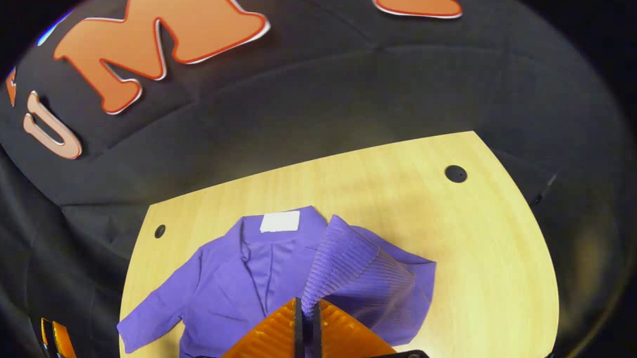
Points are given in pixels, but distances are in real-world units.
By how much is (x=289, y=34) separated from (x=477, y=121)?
20.12 inches

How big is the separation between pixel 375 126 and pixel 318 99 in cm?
16.4

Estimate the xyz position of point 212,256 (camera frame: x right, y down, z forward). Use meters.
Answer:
(-0.241, 0.195, 0.449)

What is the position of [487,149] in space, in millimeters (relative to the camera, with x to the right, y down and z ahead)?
(474, -112, 505)

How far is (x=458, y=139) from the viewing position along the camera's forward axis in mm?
554

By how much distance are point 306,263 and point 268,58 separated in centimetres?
41.2

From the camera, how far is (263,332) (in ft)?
0.281

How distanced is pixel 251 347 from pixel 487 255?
442 mm

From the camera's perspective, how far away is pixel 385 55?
322 millimetres

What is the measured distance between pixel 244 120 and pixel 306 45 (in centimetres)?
21.2

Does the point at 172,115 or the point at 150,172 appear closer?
the point at 172,115

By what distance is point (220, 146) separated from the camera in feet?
1.591

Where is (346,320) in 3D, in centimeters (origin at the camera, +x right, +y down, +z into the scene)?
(1.7, 8.6, 10.1)

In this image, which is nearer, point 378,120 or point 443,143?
point 378,120

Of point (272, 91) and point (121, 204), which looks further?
point (121, 204)

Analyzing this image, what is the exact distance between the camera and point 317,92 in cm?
39.2

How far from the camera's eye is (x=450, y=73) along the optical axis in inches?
13.81

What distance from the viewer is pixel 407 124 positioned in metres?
0.508

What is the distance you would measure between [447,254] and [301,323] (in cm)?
36.3

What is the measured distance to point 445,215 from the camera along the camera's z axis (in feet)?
1.351

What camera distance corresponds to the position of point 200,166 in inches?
21.10

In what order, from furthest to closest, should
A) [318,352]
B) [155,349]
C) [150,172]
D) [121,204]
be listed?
1. [121,204]
2. [150,172]
3. [155,349]
4. [318,352]

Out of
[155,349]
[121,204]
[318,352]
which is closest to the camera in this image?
[318,352]
